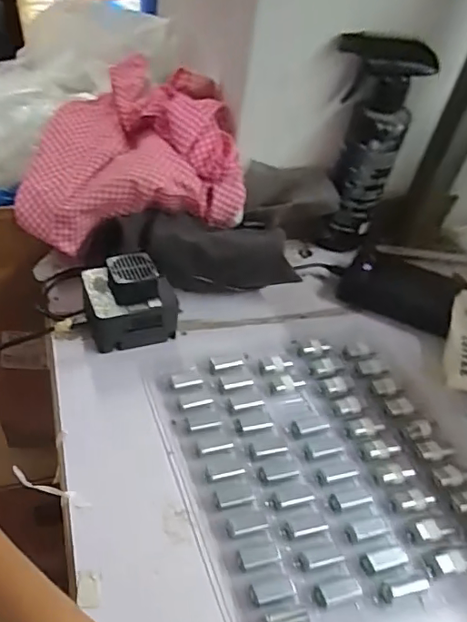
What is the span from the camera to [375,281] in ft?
1.93

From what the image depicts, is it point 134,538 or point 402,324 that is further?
point 402,324

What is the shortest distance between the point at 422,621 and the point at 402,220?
1.472ft

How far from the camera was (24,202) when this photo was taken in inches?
20.77

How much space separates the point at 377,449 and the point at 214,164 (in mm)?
315

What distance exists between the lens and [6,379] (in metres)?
0.66

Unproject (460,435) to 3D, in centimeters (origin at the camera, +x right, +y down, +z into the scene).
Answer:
(18.0, 10.8, 45.5)

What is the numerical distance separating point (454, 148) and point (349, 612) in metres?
0.48

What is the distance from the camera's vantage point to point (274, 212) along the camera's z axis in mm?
603

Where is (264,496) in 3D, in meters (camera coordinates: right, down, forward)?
(0.021, 0.141, 0.380)

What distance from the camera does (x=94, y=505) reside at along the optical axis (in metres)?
0.35

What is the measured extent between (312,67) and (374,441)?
362 millimetres

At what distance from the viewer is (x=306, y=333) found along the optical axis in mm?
531

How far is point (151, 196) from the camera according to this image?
0.53 metres

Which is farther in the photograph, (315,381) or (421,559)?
(315,381)

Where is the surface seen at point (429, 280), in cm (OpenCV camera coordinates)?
(19.1, -2.2, 58.9)

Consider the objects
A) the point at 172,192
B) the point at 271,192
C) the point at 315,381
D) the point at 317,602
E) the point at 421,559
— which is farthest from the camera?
the point at 271,192

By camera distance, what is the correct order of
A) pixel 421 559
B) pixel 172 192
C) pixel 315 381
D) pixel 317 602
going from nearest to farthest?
pixel 317 602, pixel 421 559, pixel 315 381, pixel 172 192

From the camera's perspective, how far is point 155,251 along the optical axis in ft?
1.69

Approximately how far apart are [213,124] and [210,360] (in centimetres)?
24.9

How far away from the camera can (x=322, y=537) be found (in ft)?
1.19

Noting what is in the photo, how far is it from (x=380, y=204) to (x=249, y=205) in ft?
0.49

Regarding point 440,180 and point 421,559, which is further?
point 440,180
